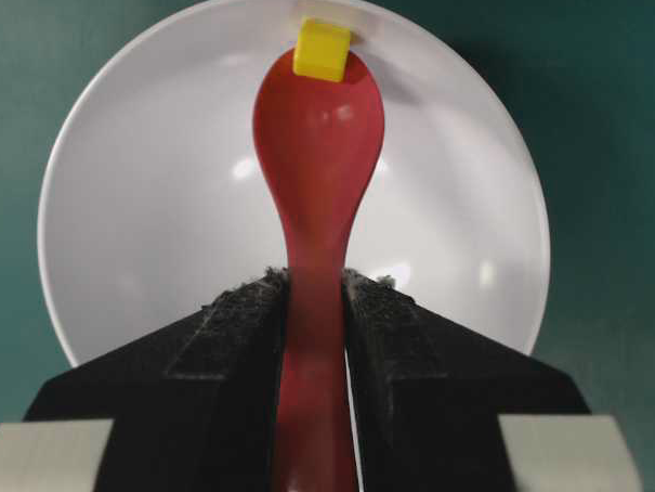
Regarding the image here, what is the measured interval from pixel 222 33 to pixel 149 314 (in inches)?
3.89

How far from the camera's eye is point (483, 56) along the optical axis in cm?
25.2

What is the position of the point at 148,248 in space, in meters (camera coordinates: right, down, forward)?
(-0.062, 0.001, 0.244)

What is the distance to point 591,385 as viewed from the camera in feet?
0.880

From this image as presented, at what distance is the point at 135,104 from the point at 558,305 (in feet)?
0.547

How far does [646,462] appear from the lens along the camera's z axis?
10.66 inches

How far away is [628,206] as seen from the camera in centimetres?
25.4

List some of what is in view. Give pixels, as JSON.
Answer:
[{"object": "spoon", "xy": [316, 172]}]

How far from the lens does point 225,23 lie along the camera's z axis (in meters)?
0.207

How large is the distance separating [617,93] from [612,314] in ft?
0.264

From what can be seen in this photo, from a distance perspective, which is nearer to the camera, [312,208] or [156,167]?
[312,208]

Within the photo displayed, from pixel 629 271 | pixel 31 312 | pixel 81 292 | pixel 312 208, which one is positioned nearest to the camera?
pixel 312 208

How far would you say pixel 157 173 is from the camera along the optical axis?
23.8cm

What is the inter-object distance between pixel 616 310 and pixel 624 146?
0.060 m

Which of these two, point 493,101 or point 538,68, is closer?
point 493,101

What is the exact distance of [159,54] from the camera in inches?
8.29

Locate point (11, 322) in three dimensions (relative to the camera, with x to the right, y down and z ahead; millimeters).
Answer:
(-135, 33, 299)

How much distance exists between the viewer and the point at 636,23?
0.242m
